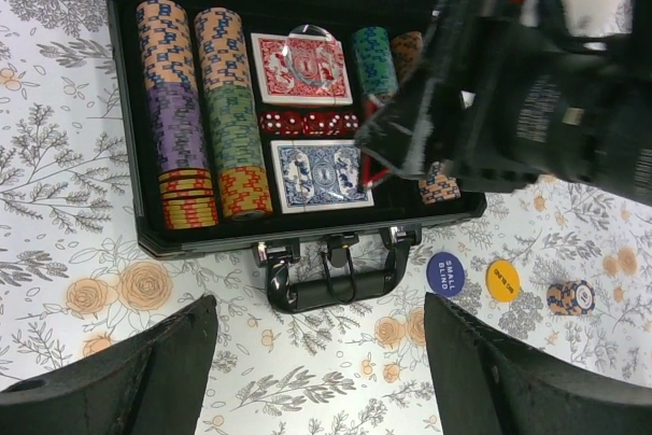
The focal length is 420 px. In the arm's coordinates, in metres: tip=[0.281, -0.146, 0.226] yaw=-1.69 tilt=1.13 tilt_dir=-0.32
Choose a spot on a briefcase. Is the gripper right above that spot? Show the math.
Briefcase: at (298, 236)
Going straight down, the gripper lands at: (216, 331)
Offset right in the image ≈ 0.051 m
Offset up in the image ≈ 0.072 m
Image right, in the arm's axes = (cos(yaw), sin(yaw)) = (cos(-1.69), sin(-1.69)) = (-0.119, -0.993)
Image up, in the arm's axes = (-sin(yaw), cos(yaw)) = (0.993, -0.119)
Move = offset right · image right + offset up · image up = 0.051 · (-0.119, -0.993) + 0.072 · (0.993, -0.119) = (0.065, -0.059) m
Goal = tip + move = (0.281, -0.146) + (0.065, -0.059) = (0.346, -0.205) m
Distance to move = √(0.065² + (-0.059)²) = 0.088 m
Lined up (within 0.02 m)? 0.088 ≥ 0.02, so no
